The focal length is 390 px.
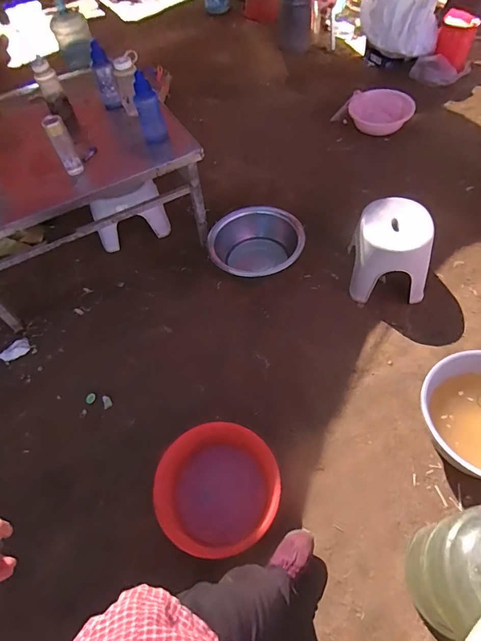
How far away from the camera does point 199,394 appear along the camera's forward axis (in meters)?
1.488

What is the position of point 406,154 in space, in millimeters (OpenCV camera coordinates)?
(987, -984, 2332)

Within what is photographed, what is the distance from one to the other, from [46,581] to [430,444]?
1.294 m

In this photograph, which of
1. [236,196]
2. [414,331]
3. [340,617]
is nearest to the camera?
[340,617]

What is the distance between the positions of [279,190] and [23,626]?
2095mm

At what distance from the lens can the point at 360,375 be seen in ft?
4.898

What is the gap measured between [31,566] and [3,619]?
139mm

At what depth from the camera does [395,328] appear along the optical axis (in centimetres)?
158.2

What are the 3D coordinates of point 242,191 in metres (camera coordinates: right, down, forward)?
(0.010, -0.707, 2.159)

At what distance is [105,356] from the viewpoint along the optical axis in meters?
1.627

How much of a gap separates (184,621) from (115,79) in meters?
1.846

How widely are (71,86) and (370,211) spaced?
1407mm

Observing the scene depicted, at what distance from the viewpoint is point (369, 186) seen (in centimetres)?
220.5

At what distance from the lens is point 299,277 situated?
5.880 ft

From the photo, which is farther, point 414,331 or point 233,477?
point 414,331

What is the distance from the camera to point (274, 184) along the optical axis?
2.215 metres

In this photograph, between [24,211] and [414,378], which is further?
[24,211]

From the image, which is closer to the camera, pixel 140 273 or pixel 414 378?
pixel 414 378

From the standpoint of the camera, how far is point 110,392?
5.065 ft

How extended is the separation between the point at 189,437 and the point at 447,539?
73.4 cm

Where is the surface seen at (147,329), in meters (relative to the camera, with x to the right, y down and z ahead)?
(-0.392, 0.039, 1.645)

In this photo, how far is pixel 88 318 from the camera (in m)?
1.730

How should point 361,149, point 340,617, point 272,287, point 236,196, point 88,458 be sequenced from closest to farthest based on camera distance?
point 340,617
point 88,458
point 272,287
point 236,196
point 361,149
